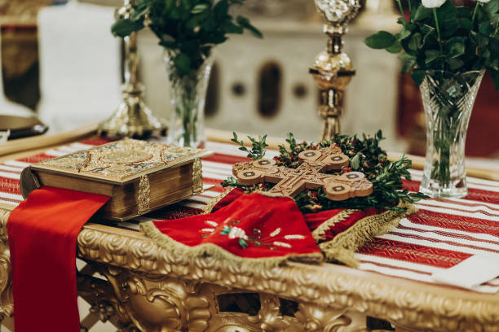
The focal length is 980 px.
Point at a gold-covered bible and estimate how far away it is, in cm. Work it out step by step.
Pixel: (124, 175)
Edge pixels: (21, 176), (200, 175)
Apparent size = sqrt((200 - 21)**2 + (176 - 175)**2) = 179 px
Actual size ~ 33.4 cm
Distance from the camera = focal length * actual size / apparent size = 980 * 33.4 / 179 = 182.9 cm
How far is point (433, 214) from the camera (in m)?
1.912
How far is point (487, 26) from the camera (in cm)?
185.5
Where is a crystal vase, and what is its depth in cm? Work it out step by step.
Pixel: (448, 129)
Edge pixels: (441, 196), (452, 72)
Apparent size = sqrt((452 - 441)**2 + (196 - 72)**2) = 124 px
Actual size ~ 24.9 cm
Distance from the camera = focal length * actual size / apparent size = 980 * 24.9 / 124 = 196.8 cm
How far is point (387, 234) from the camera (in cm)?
179.1
